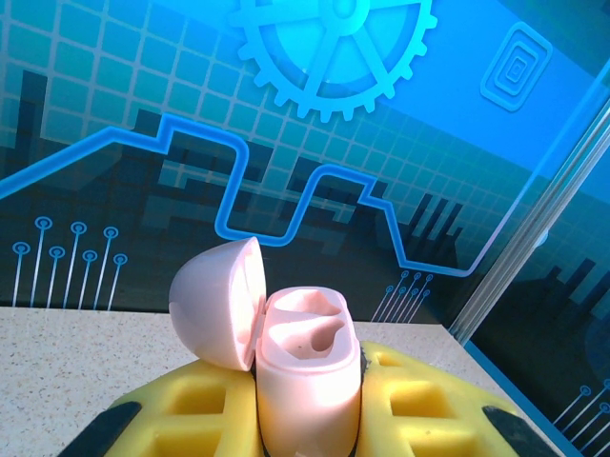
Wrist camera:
i need the depth for the charging case at column 307, row 367
1) 6.2cm
2) 3.2cm
=> 1
Which is the more distant of pixel column 175, row 239 and pixel column 226, row 91?
1) pixel column 226, row 91
2) pixel column 175, row 239
=> 2
How far is pixel column 206, row 142 located from the charging case at column 307, row 367?
1) 45.0cm
2) 98.9cm
=> 1
Depth-wise, pixel column 603, row 178 or pixel column 206, row 142: which comes first?
1) pixel column 603, row 178
2) pixel column 206, row 142
=> 2
Of pixel column 184, row 199 and pixel column 263, row 374, which has the smaller depth?
1) pixel column 263, row 374
2) pixel column 184, row 199
=> 1
What distance separates pixel column 175, row 115 from the camera?
1) 23.0cm
2) 44.3cm
=> 2
Give an estimate of the distance between pixel column 226, row 91 and pixel column 603, row 178.
1) 73.6cm
2) 26.3cm
3) 52.2cm
4) 37.1cm
=> 1
